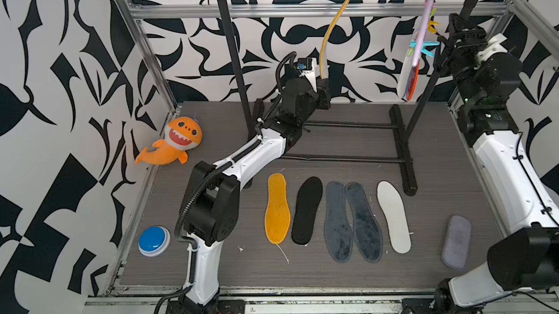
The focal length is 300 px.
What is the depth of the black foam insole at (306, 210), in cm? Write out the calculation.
Opposite edges: (301, 245), (312, 174)
True size ~ 23.5 cm
Size in the image = sqrt((312 - 301)**2 + (245 - 174)**2) = 72 px
Distance = focal length * true size / size in the image = 300 * 23.5 / 72 = 97.9 cm
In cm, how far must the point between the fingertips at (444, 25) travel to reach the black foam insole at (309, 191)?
60.6
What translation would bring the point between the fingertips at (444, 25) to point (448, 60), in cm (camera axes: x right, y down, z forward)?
-1.3, 9.3, -4.4
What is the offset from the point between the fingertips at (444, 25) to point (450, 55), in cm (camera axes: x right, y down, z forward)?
-1.5, 8.5, -5.8
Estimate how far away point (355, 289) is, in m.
0.813
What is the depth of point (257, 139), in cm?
62.1
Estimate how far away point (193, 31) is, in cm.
101.8
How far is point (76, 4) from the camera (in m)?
0.745
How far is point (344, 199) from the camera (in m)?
0.965
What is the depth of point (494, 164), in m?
0.521
